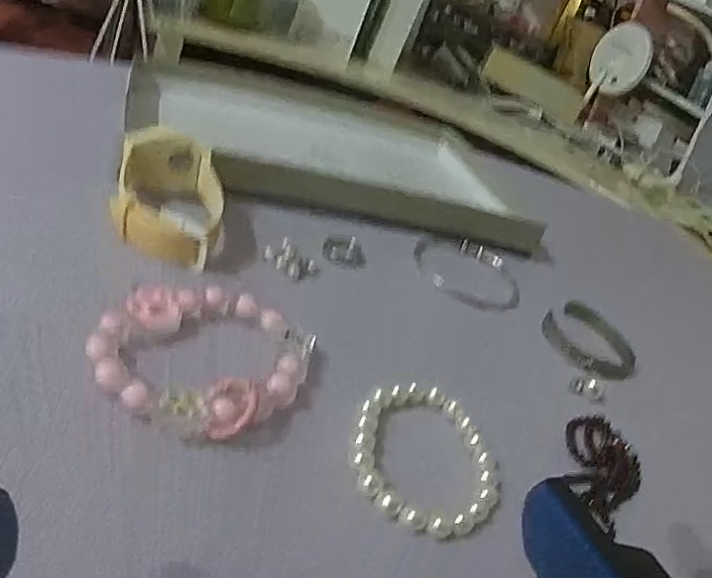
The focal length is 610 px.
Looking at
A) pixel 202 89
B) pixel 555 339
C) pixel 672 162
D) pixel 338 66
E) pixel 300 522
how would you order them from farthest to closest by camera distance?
pixel 672 162 → pixel 338 66 → pixel 202 89 → pixel 555 339 → pixel 300 522

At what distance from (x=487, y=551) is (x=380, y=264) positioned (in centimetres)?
18.4

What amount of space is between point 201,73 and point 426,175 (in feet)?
0.686

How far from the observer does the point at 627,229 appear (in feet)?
2.175

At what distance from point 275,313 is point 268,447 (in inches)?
2.66

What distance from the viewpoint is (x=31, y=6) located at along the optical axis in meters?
0.790

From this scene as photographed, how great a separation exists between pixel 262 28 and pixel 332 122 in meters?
0.473

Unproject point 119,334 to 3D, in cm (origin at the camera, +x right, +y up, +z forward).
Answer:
(-8.6, -1.6, 21.1)

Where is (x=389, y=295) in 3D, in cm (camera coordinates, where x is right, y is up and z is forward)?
(1.7, -0.4, 32.0)

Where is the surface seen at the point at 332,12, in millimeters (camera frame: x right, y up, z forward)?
(-27, 450, 921)

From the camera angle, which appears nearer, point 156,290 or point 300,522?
point 300,522

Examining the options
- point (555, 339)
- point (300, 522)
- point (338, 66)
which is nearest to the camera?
point (300, 522)

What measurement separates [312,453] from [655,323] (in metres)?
0.351

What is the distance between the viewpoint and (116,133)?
37.7cm

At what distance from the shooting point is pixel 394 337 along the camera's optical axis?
28.9 cm

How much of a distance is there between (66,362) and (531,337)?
9.80 inches

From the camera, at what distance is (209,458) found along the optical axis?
0.617 ft

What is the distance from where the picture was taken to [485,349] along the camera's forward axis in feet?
1.021

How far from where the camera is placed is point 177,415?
18.8 cm

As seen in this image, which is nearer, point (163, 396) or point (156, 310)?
point (163, 396)

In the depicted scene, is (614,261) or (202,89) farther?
(614,261)

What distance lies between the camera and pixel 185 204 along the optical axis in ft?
1.061

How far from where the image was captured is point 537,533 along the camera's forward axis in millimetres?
107
